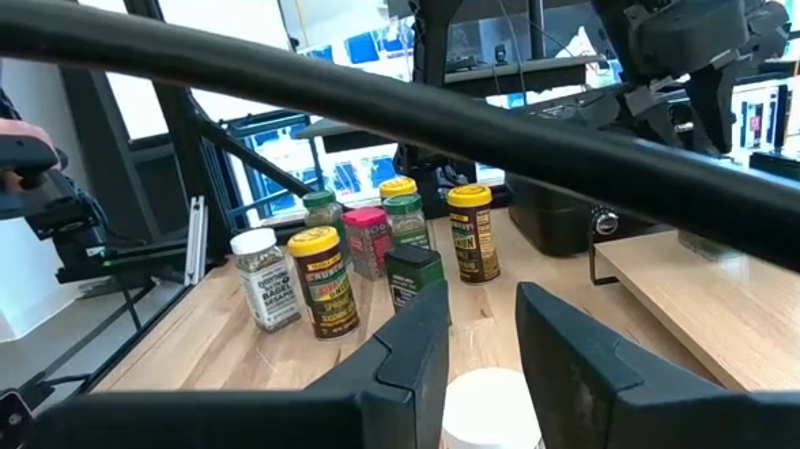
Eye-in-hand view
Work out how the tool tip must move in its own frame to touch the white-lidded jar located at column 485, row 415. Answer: Right: 6 millimetres / down: 80 millimetres / forward: 45 millimetres.
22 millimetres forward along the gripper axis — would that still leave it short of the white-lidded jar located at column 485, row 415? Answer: Yes.
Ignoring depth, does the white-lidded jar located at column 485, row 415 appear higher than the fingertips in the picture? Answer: No.
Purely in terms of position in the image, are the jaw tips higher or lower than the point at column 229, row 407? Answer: Higher.
